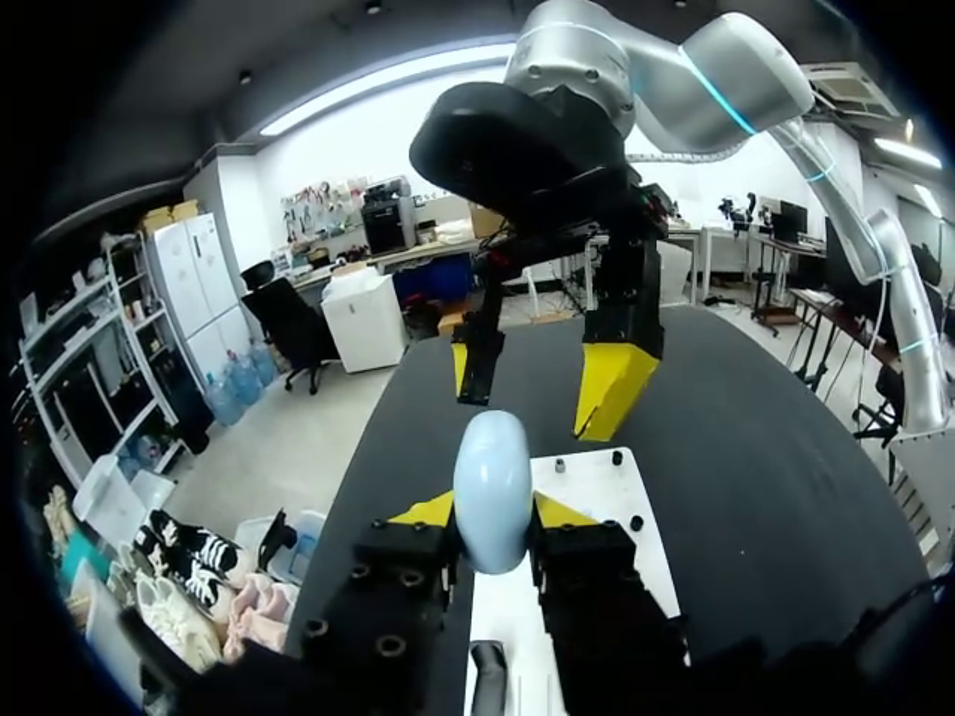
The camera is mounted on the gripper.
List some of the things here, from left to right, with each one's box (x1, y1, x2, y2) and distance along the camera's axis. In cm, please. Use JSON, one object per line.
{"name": "clear plastic bin", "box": [234, 510, 325, 586], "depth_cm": 75.0}
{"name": "black office chair", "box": [242, 261, 340, 395], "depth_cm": 205.7}
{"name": "cardboard box", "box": [437, 310, 464, 336], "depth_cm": 238.7}
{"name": "white board", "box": [464, 448, 680, 716], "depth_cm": 27.9}
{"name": "cardboard box", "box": [469, 201, 504, 239], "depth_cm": 213.6}

